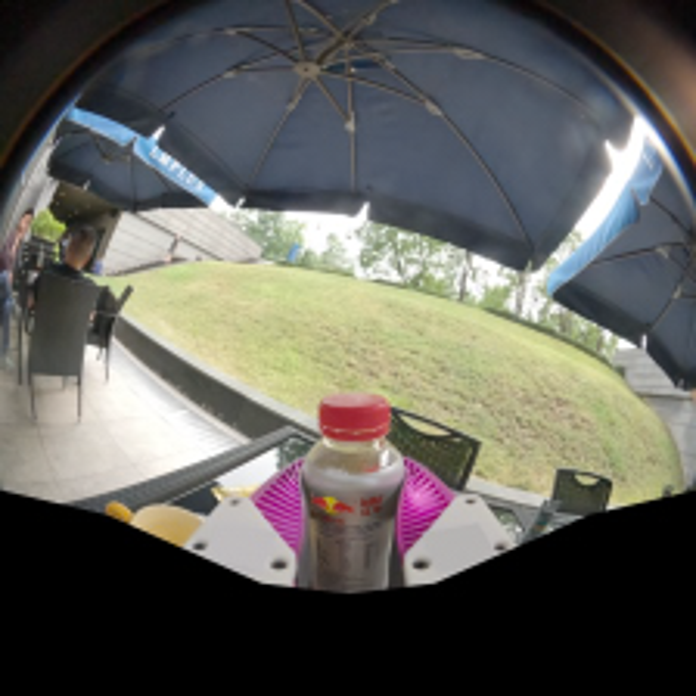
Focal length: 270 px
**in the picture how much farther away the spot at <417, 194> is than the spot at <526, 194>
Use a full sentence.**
Behind the spot at <526, 194>, at a greater camera distance, sits the spot at <417, 194>, by 46 centimeters.

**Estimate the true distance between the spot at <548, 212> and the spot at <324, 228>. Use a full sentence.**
The spot at <548, 212> and the spot at <324, 228> sit about 510 centimeters from each other.

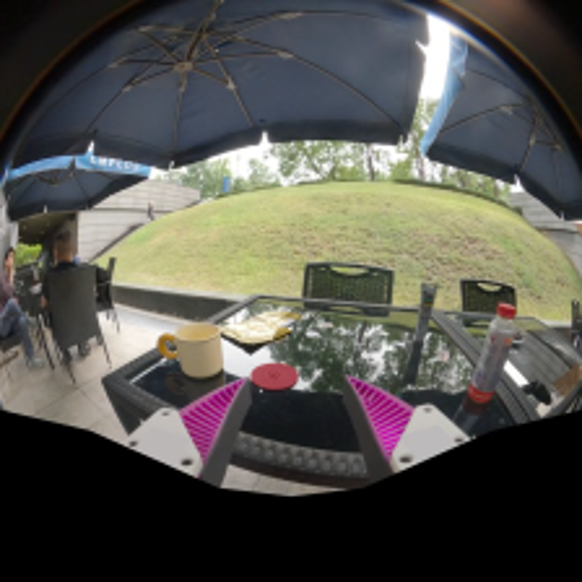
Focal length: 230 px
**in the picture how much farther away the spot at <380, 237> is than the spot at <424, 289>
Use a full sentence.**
Behind the spot at <424, 289>, at a greater camera distance, sits the spot at <380, 237>, by 320 centimeters.

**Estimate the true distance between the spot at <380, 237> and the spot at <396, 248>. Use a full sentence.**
The spot at <380, 237> and the spot at <396, 248> sit about 36 centimeters from each other.

